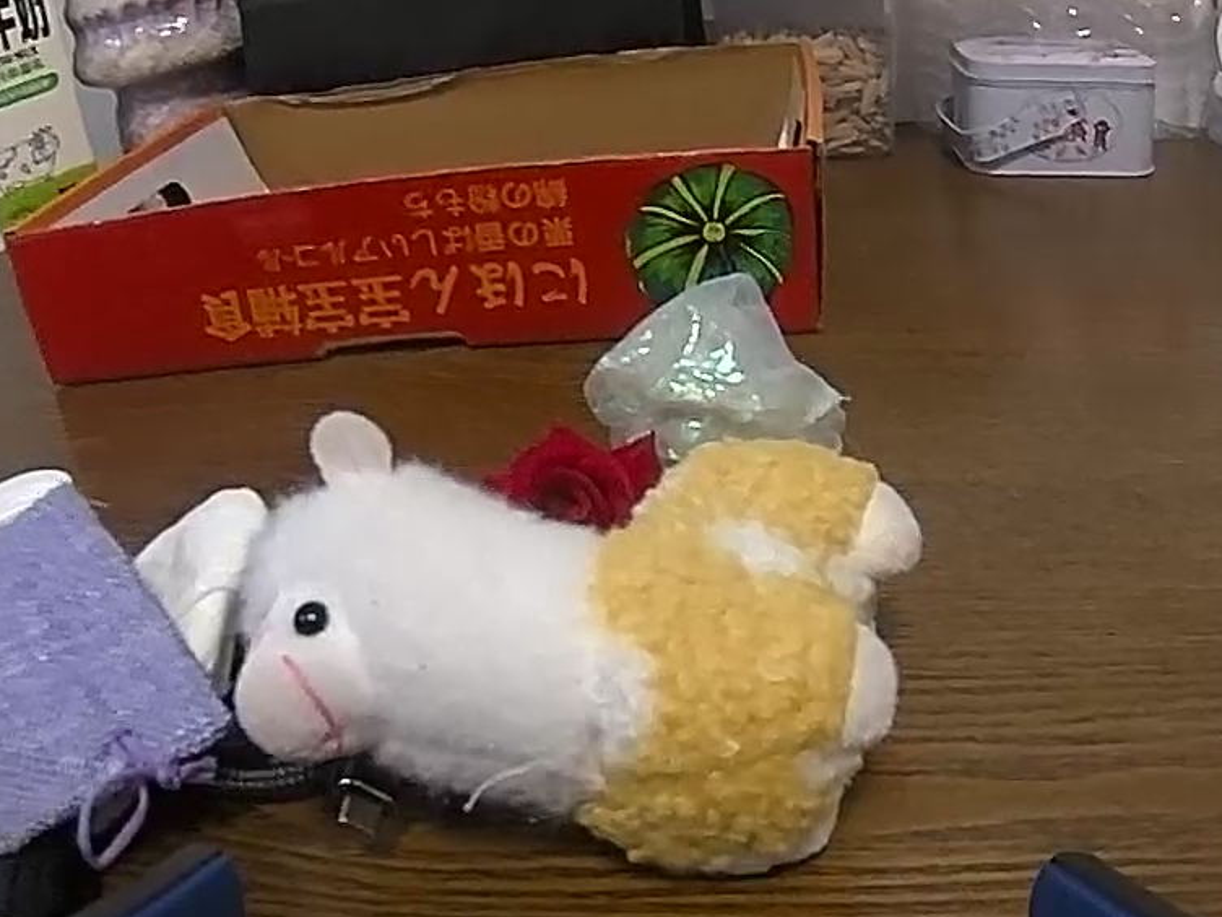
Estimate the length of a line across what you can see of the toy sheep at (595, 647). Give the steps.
Actual size ≈ 11.7 cm
Opposite edges: (237, 624), (893, 667)
Size in the image = sqrt((893 - 237)^2 + (667 - 624)^2) = 657 px
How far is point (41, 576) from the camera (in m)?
0.246
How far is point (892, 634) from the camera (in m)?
0.282
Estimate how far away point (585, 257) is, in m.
0.420
